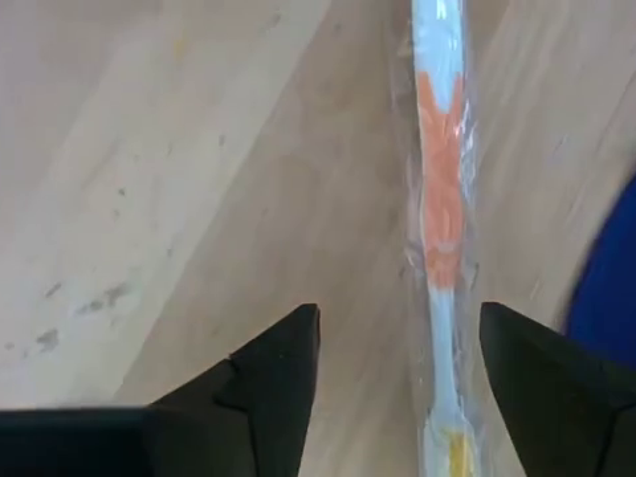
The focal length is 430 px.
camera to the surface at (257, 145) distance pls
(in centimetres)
12.4 centimetres.

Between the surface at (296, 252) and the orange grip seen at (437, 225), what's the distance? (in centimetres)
4.2 centimetres.

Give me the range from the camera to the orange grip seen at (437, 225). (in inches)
4.8 inches.

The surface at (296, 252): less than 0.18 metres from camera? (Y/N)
Y.

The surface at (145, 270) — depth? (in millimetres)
122 millimetres.

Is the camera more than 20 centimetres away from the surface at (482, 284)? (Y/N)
N.

